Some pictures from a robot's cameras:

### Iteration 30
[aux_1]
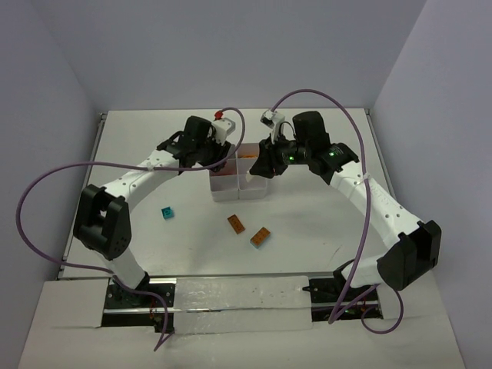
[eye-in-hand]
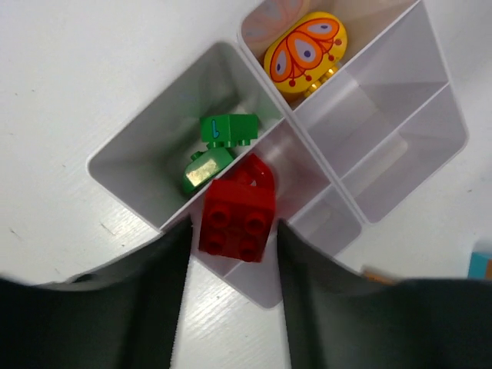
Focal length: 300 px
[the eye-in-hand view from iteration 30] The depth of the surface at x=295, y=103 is 8.4 in.
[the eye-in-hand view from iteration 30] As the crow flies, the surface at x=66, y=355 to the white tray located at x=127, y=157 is 5.5 in.

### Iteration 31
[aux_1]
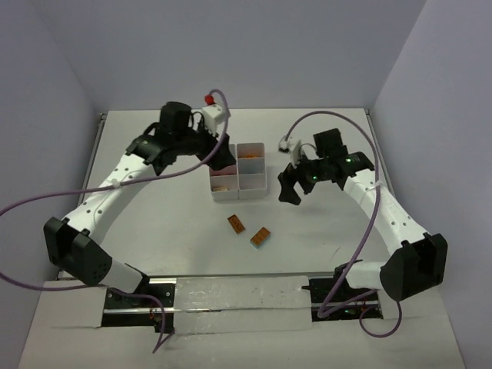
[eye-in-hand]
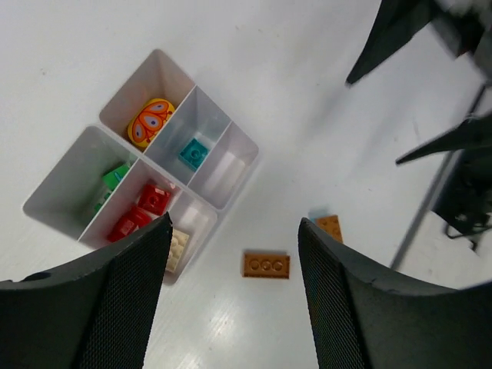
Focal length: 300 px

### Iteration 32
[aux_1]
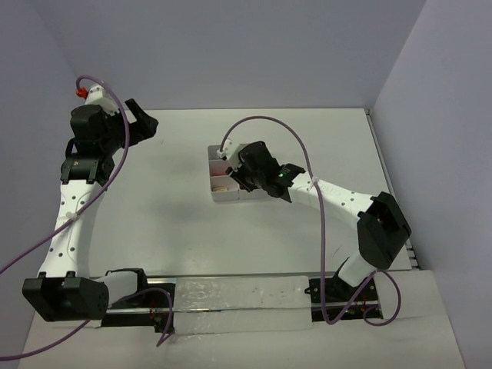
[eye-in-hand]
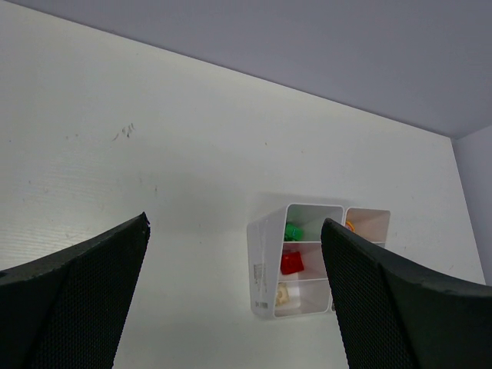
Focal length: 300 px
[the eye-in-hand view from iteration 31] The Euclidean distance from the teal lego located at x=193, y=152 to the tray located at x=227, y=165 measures 2.0 in.
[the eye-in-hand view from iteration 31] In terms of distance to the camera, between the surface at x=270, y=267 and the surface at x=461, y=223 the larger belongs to the surface at x=461, y=223.
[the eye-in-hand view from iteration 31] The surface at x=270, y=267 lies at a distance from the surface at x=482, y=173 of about 14.3 in.
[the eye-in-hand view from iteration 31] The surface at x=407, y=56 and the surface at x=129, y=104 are 18.9 in apart.
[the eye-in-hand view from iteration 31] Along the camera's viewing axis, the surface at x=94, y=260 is 3.5 in out.
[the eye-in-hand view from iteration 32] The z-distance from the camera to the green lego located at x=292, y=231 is 19.5 in.
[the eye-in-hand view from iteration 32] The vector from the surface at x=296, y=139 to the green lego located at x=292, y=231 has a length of 8.0 in.
